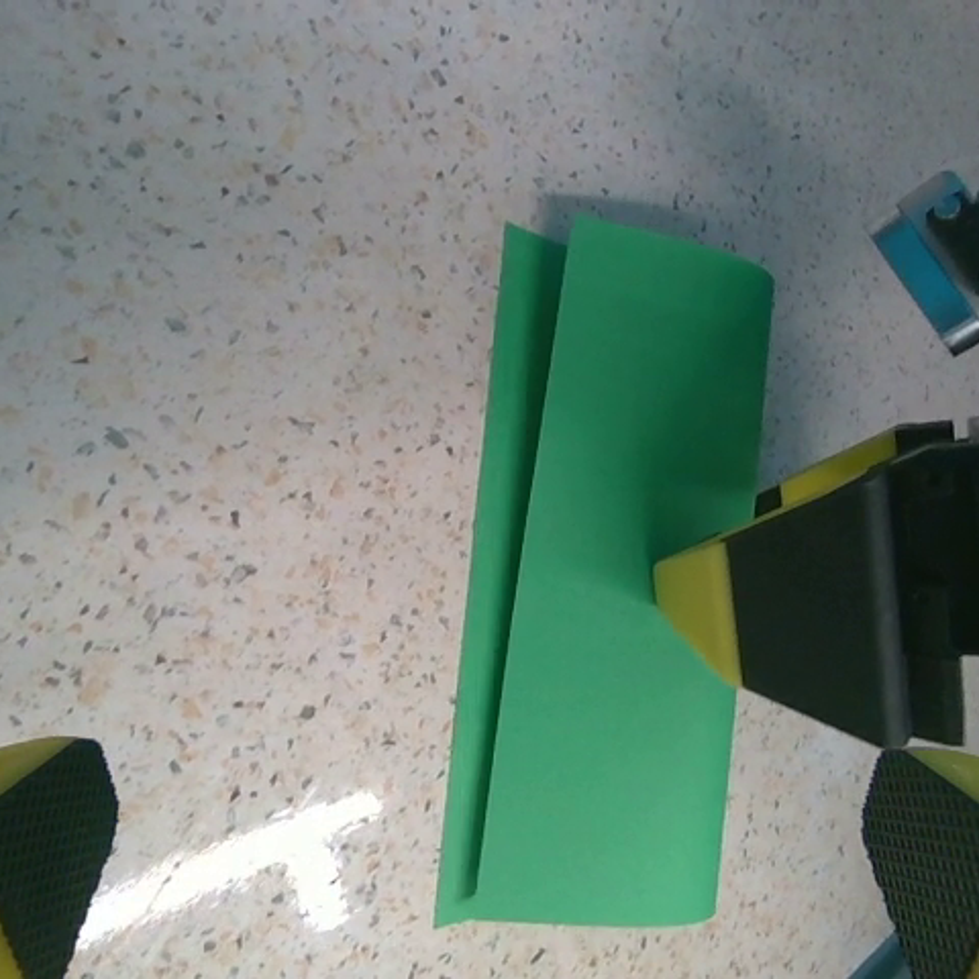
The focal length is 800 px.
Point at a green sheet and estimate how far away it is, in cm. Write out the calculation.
Pixel: (592, 723)
Edge pixels: (573, 922), (642, 234)
Size in pixels = √((642 − 573)² + (922 − 234)²) = 691 px
Physical size ≈ 19.8 cm
Distance = focal length × physical size / size in pixels = 800 × 19.8 / 691 = 22.9 cm
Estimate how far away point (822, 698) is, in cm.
17.5
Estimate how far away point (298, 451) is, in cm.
18.1
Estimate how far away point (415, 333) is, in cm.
20.1
